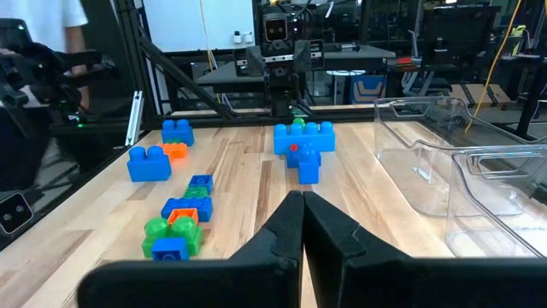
### Using a heat-style depth colormap where near is light and far is dark, would the small blue block at 149,167 or the green block at 194,244 be the darker patch? Select the small blue block at 149,167 or the green block at 194,244.
[A] the green block
[B] the small blue block
B

### Swiping the small blue block at 149,167 away from the gripper: left or right, from the camera's view?
[A] left
[B] right
A

### Moving sideways at a steady speed, the small blue block at 149,167 would exit the picture quickest by heading which way, left or right?
[A] left
[B] right
A

### Turn the image upside down: which of the green block at 194,244 or the small blue block at 149,167 would now appear lower?
[A] the green block
[B] the small blue block
B

